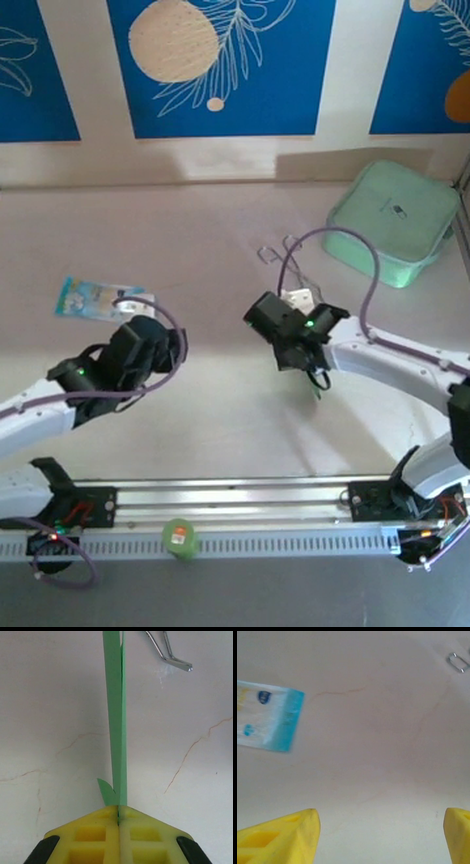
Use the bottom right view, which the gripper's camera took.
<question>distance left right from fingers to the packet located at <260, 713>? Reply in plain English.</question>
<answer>The lateral shift required before the jaws line up with the packet located at <260, 713> is 6.0 inches left.</answer>
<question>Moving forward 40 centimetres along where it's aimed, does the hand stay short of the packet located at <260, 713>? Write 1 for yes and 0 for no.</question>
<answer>0</answer>
